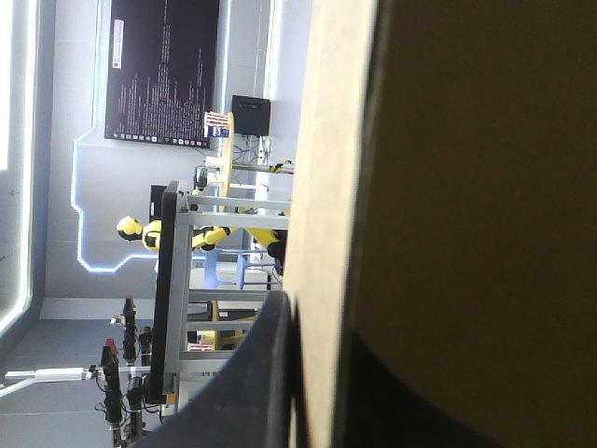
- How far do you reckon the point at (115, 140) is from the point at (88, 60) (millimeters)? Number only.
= 1096
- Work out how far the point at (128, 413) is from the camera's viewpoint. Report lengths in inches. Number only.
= 89.3
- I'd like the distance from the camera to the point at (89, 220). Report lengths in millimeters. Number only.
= 6500
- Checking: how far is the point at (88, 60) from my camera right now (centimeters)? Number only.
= 620.7
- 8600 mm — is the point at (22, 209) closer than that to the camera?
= yes
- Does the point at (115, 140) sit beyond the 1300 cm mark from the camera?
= no
